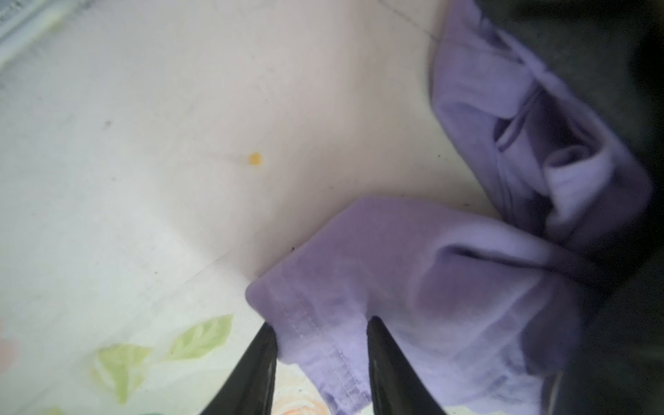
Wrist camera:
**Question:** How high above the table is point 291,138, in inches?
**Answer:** 0.0

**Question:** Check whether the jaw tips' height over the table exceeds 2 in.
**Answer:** no

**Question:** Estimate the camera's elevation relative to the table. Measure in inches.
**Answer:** 3.4

